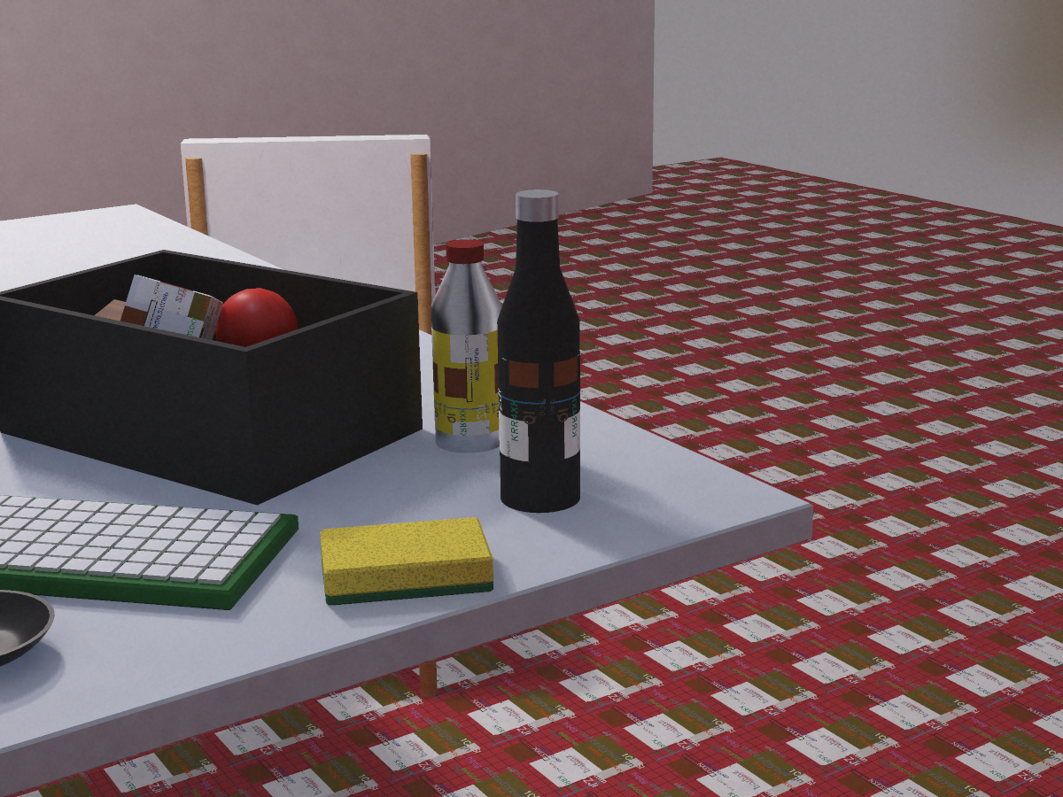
[INFO] the sponge near (405, 560) ↔ pixel (562, 133) distance (m): 5.17
[INFO] greater camera distance (the sponge near (405, 560), pixel (726, 384)): pixel (726, 384)
[INFO] pixel (562, 133) or the bottle near (539, 368) farther away: pixel (562, 133)
